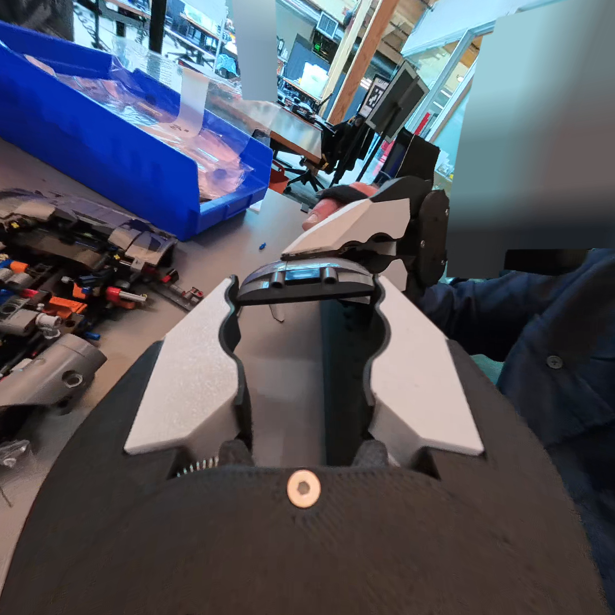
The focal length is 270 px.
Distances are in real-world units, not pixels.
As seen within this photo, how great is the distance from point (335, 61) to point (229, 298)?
21.296 ft

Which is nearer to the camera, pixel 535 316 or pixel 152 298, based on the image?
pixel 152 298

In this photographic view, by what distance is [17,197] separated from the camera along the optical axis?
199 millimetres

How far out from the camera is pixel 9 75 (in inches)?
10.01

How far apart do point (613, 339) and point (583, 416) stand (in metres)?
0.078

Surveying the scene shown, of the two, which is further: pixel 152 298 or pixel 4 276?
pixel 152 298

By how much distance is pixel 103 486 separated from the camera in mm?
53

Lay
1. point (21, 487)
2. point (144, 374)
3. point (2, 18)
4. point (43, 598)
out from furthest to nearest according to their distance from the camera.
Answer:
point (2, 18)
point (21, 487)
point (144, 374)
point (43, 598)

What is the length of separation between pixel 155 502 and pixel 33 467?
15.6cm

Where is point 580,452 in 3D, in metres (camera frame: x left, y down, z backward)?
(-0.245, 0.130, -0.245)

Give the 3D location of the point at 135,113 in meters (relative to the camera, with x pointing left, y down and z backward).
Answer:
(0.247, -0.279, -0.373)

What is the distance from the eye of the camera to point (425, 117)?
13.817 ft

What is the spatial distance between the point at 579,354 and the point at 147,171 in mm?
480

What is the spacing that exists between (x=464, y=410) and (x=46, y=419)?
0.214 metres

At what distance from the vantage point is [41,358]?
13.4cm

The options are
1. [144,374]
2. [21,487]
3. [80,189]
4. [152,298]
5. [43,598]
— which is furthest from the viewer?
[80,189]

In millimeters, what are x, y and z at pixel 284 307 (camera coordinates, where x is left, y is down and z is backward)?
(29, -1, -326)

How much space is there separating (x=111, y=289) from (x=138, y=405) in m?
0.176

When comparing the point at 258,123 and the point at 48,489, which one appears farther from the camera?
the point at 258,123

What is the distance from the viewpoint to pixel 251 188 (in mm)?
409

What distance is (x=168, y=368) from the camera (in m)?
0.079

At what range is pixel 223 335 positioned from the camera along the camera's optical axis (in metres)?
0.091

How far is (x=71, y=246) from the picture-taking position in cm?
19.6
